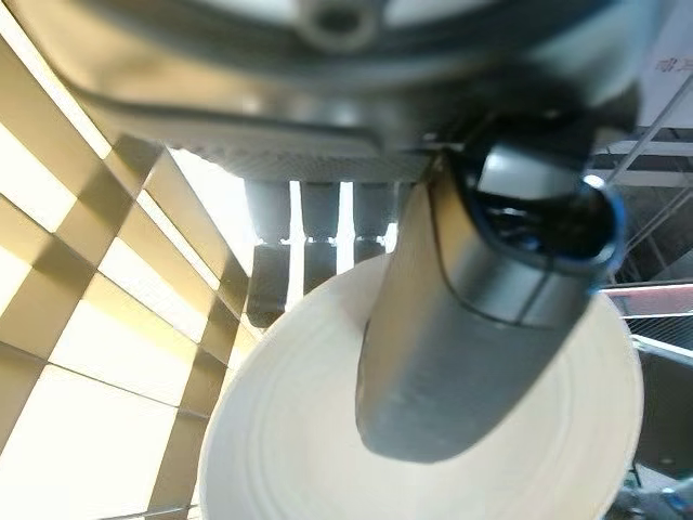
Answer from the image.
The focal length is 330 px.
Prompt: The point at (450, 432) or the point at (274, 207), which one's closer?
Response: the point at (450, 432)

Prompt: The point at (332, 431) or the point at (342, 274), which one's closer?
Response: the point at (342, 274)

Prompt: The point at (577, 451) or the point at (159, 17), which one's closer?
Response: the point at (159, 17)

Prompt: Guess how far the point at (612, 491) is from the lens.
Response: about 144 mm

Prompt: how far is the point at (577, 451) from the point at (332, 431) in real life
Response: about 113 mm

